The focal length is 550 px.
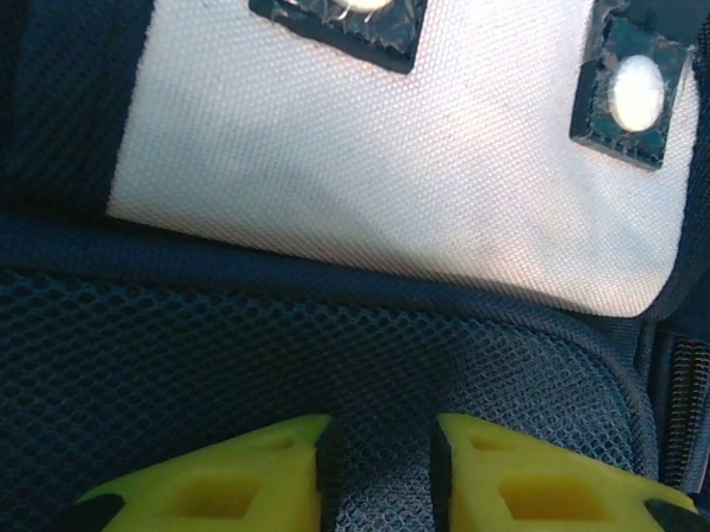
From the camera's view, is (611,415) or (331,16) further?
(611,415)

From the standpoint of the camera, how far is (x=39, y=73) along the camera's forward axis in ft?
0.22

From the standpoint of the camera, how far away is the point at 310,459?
0.07 m

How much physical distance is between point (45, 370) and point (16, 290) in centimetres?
1.1

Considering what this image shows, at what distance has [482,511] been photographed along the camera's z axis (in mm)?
61

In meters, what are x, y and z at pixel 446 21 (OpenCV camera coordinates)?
(0.014, -0.038, 0.082)

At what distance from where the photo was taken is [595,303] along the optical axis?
0.338 feet

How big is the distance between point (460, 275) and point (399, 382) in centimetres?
2.0

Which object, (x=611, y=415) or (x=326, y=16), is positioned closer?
(x=326, y=16)

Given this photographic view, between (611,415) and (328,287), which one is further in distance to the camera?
(611,415)

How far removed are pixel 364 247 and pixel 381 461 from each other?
0.04 meters

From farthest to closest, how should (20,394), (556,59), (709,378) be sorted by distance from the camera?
(709,378) > (556,59) > (20,394)

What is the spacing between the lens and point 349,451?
90 millimetres

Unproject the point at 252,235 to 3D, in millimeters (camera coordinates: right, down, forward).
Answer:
(-15, -4, 81)

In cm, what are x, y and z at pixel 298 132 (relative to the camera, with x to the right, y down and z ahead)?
(-0.8, -1.9, 7.7)

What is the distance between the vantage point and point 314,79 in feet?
0.25

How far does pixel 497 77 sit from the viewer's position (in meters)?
0.09

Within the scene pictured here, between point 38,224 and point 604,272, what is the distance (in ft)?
0.31

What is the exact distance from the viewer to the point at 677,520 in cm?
5.8

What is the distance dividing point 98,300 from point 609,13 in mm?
95

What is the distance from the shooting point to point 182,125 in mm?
73

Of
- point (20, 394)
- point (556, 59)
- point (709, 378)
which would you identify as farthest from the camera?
point (709, 378)
